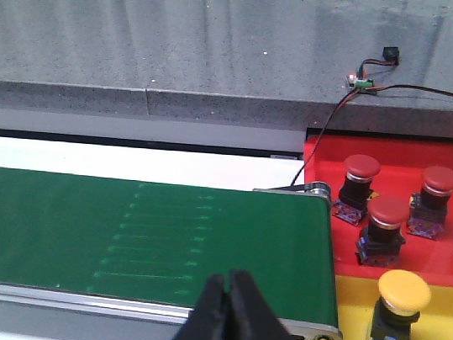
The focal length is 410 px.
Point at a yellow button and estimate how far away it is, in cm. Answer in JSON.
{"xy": [405, 290], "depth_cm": 31.4}
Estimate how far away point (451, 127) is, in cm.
52.3
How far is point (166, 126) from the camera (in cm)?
59.6
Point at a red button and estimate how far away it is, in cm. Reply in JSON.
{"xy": [364, 166], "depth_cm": 44.4}
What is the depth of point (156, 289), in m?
0.325
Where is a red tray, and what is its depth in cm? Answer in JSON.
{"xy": [403, 159], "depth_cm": 56.8}
